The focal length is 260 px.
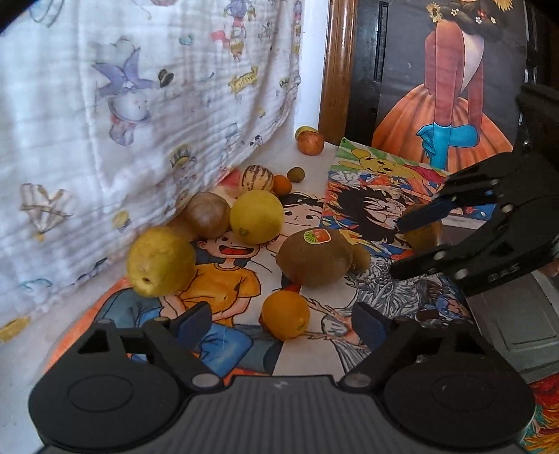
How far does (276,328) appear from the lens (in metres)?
0.164

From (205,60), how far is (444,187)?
0.243 metres

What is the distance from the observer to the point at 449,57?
0.568 meters

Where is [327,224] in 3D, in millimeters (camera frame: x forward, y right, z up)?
(315, 55, 22)

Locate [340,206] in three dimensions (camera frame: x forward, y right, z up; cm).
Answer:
(35.6, 8.3, 4.9)

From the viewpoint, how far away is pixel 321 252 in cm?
19.5

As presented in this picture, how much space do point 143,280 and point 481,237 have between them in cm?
23.2

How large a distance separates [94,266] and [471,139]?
106.9cm

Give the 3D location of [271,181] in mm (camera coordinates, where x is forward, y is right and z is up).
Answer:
(331, -13, 79)

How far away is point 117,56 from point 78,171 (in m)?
0.073

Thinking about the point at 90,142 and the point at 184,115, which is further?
the point at 184,115

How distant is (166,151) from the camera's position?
17.8cm

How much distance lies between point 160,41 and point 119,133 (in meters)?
0.073

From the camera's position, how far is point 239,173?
0.359m

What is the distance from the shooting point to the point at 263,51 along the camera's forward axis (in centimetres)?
27.2

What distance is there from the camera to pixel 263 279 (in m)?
0.225

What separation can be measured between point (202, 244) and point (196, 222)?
24 millimetres

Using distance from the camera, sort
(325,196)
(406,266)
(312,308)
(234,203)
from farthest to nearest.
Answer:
(325,196) > (234,203) > (312,308) > (406,266)

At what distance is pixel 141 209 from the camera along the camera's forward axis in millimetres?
169

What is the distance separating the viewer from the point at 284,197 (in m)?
0.372

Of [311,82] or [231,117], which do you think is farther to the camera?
[311,82]

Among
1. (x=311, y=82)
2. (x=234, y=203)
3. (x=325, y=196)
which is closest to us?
(x=234, y=203)
